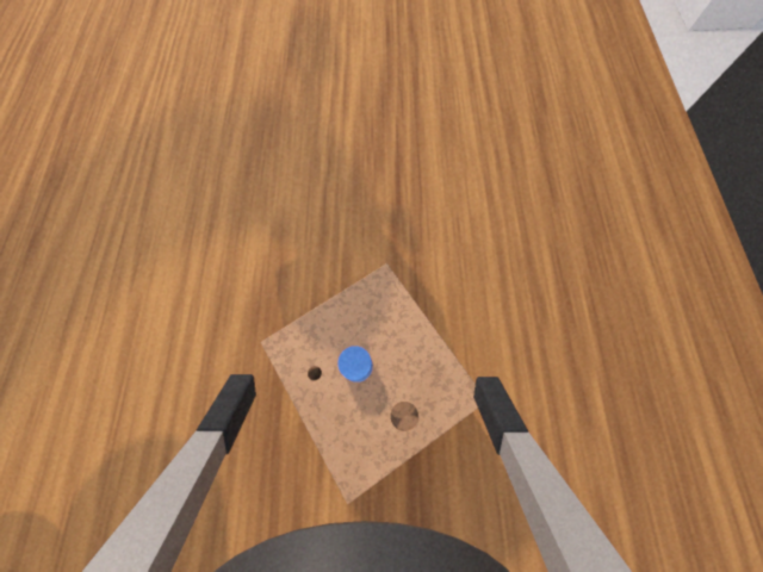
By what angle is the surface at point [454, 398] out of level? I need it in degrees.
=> 0°.
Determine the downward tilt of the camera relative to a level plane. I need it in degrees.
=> 70°.
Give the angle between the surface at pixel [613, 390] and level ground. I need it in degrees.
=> 0°.
